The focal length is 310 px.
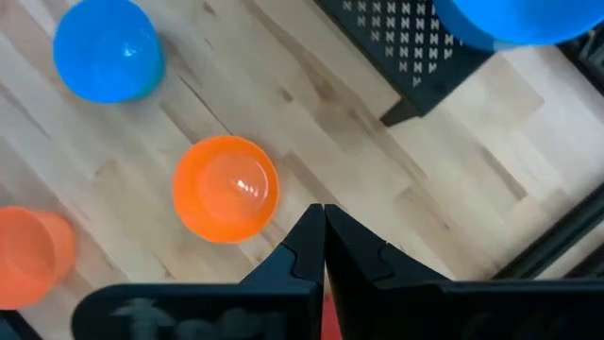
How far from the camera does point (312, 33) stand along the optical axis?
0.38 meters

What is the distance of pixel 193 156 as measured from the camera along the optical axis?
34.6 centimetres

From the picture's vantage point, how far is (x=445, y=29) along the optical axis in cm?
23.5

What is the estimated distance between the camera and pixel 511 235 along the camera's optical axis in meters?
0.37

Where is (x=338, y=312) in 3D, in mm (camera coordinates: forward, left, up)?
(86, -10, -40)

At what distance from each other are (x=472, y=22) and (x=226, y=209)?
310 millimetres

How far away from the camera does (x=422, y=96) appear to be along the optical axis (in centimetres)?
23.8

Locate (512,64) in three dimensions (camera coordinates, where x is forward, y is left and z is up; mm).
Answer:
(365, -254, 125)

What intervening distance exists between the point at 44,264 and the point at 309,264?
0.47 meters

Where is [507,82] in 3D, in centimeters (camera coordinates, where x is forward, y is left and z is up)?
(36.6, -24.8, 10.3)

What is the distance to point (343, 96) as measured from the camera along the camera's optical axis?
0.38m

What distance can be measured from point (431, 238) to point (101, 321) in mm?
391

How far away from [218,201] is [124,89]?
0.18m

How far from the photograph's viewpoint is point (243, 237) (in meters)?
0.34

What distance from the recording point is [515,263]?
0.36 meters

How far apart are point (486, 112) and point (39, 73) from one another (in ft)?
1.84

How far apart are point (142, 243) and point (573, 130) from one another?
54.6 centimetres

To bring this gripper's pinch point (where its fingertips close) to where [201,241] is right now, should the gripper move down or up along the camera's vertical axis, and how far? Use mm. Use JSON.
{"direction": "down", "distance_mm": 73}

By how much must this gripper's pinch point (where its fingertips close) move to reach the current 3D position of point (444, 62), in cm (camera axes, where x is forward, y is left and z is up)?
(12.7, -10.0, 10.0)

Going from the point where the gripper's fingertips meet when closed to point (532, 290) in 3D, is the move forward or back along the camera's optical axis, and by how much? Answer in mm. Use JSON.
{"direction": "back", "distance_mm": 73}

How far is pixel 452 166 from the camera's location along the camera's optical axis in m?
0.37

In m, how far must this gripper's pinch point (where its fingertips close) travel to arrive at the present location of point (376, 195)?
0.28

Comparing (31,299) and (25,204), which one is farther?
(25,204)
